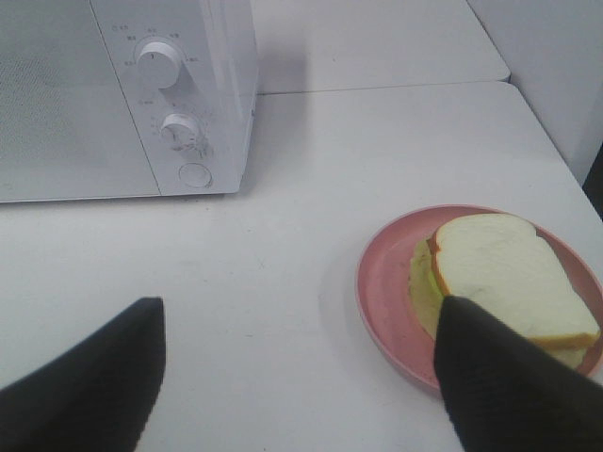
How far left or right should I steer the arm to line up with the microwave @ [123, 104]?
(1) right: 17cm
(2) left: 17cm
(2) left: 17cm
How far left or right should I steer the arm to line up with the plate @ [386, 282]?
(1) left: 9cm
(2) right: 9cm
(2) right: 9cm
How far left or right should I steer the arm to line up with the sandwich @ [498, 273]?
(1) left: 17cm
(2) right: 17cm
(2) right: 17cm
